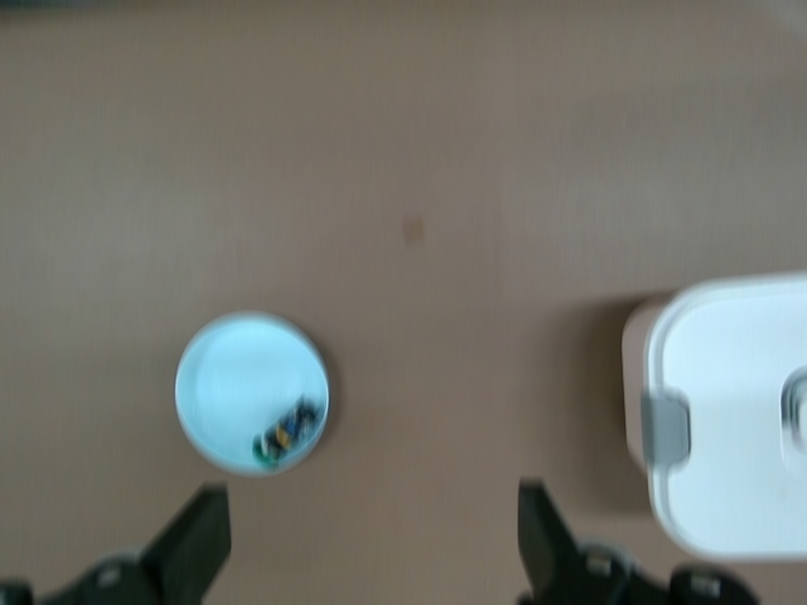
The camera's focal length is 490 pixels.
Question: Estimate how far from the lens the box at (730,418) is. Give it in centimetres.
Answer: Approx. 40.2 cm.

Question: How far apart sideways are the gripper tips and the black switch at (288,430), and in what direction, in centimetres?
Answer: Left: 12.5 cm.

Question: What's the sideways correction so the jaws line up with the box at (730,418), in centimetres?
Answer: Right: 27.8 cm.

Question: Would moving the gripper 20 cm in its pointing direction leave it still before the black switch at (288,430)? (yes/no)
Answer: Yes.

